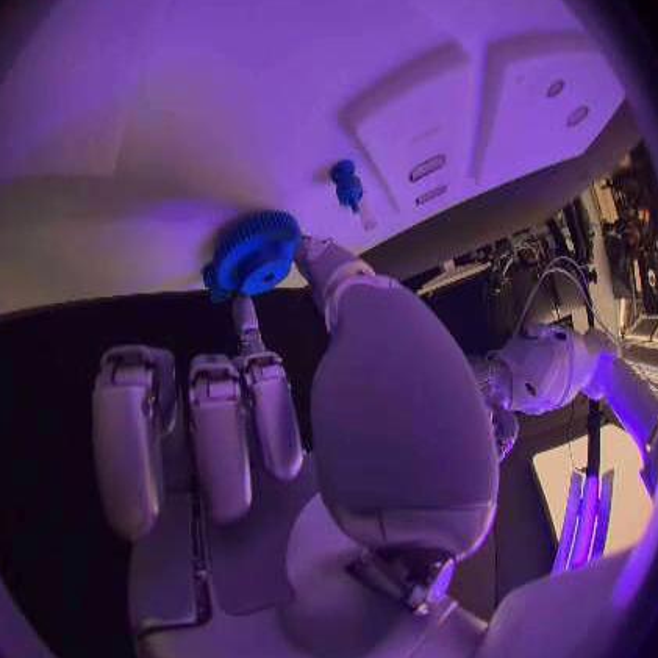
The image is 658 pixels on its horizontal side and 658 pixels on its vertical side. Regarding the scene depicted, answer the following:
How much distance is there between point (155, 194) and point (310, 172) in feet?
0.242

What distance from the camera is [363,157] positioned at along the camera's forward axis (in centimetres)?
9.6

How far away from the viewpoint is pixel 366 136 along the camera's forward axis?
0.074m

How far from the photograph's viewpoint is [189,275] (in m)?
0.138

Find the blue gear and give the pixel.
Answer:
(253,252)

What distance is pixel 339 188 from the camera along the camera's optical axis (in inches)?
3.95

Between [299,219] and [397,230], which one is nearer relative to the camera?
[299,219]

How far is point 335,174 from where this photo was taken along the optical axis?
0.099 m

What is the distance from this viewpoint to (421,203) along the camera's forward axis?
5.91 inches

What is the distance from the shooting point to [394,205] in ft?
0.508

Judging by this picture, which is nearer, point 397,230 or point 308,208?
point 308,208

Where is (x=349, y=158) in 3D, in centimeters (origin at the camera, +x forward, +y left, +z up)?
(9.5, -1.2, 7.0)

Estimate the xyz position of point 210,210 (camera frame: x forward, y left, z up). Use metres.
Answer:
(0.090, 0.059, 0.049)

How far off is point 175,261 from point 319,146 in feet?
0.353

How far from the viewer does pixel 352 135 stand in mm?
80

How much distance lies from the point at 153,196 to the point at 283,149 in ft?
0.192

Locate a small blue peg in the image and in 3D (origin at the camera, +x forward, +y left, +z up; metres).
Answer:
[349, 183], at (0.098, -0.011, 0.059)

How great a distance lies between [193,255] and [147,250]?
33 millimetres

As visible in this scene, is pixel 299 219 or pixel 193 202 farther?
pixel 299 219
